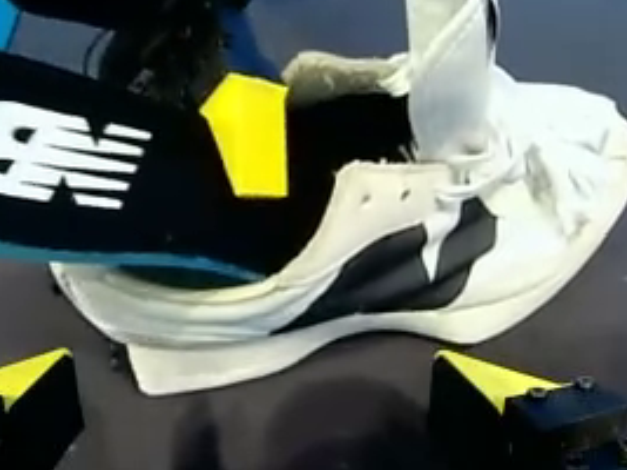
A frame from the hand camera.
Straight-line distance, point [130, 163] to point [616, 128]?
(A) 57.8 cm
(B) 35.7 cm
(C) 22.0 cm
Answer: (C) 22.0 cm
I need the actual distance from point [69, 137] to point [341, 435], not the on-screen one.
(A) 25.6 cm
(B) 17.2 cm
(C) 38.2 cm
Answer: (B) 17.2 cm
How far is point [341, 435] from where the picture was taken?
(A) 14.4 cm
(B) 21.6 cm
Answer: (B) 21.6 cm
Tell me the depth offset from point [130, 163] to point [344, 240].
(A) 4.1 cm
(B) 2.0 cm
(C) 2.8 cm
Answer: (A) 4.1 cm
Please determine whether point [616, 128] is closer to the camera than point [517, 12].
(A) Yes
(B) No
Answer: (A) Yes
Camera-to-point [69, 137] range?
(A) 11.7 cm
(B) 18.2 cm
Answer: (A) 11.7 cm
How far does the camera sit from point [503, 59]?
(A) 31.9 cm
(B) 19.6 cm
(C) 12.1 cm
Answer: (A) 31.9 cm
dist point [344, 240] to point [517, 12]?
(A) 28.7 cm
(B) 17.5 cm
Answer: (A) 28.7 cm
